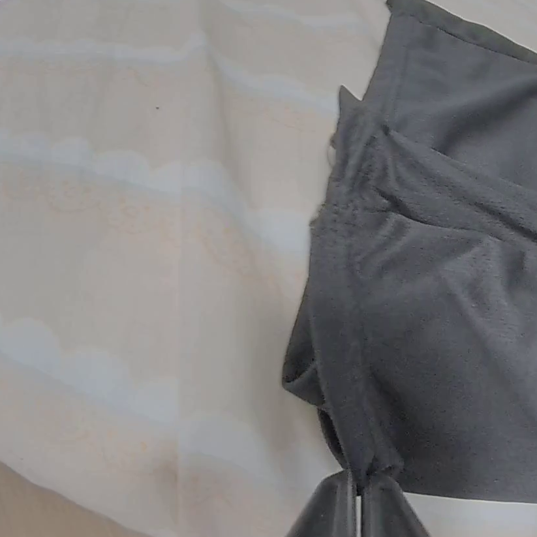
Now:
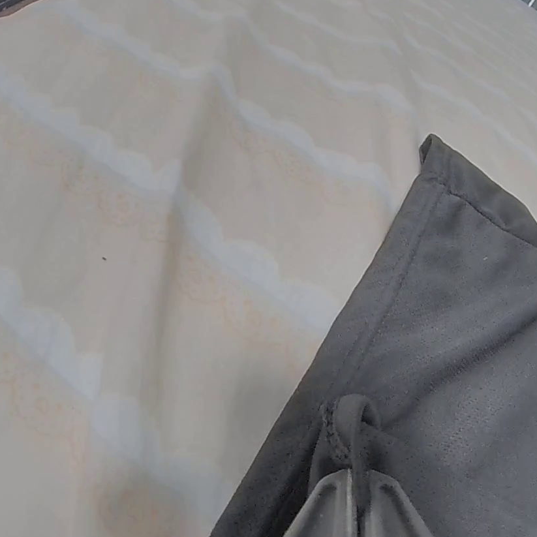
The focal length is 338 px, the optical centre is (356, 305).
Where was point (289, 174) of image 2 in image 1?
[287, 33]
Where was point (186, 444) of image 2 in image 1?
[268, 201]
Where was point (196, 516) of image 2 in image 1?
[291, 253]
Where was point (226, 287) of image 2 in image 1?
[266, 101]
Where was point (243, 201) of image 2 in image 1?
[258, 53]
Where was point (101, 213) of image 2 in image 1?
[143, 84]
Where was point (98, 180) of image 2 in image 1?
[131, 68]
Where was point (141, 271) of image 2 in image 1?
[195, 100]
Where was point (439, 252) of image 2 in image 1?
[426, 59]
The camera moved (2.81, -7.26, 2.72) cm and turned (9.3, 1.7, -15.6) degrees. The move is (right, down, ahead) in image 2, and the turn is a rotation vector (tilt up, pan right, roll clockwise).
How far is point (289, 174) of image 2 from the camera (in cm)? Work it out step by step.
In image 1: (287, 33)
Lens distortion: too large to triangulate
Estimated depth ≈ 15.8 cm
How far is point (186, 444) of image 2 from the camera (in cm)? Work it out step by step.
In image 1: (268, 201)
Lens distortion: too large to triangulate
Estimated depth ≈ 9.9 cm
